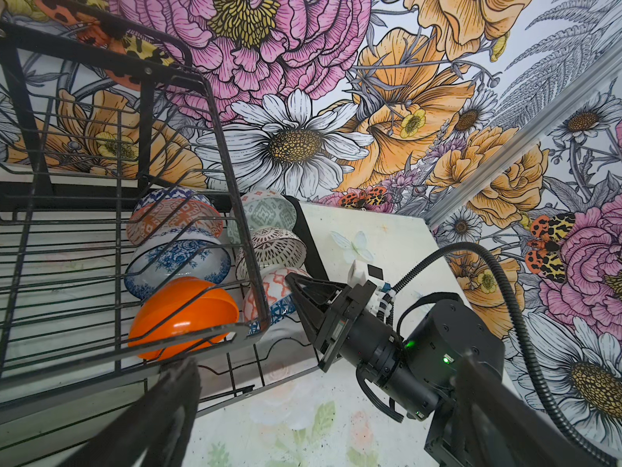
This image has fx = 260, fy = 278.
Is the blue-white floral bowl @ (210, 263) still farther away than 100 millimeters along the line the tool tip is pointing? Yes
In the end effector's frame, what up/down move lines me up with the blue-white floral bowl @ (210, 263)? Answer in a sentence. Go 129 millimeters down.
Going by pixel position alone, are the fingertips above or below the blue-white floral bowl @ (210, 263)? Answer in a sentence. In the picture, the fingertips are below the blue-white floral bowl @ (210, 263).
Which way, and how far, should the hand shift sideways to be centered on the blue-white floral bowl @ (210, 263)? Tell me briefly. From here, 175 millimeters left.
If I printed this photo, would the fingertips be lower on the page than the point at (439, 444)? No.
